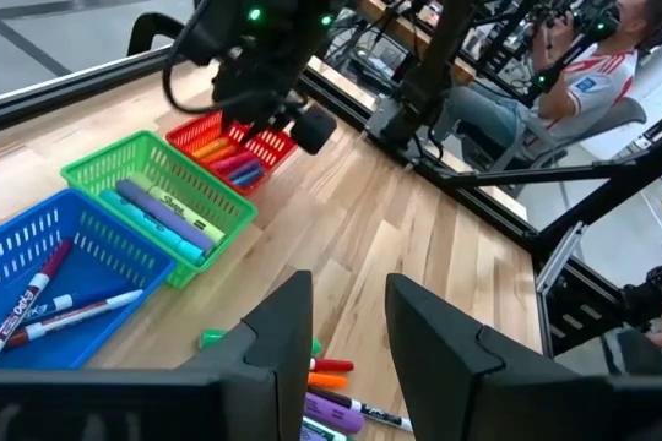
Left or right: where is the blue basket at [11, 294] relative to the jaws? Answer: left
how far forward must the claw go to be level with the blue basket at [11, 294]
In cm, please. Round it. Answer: 17 cm
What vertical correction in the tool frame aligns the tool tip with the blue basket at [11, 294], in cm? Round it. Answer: 10 cm down
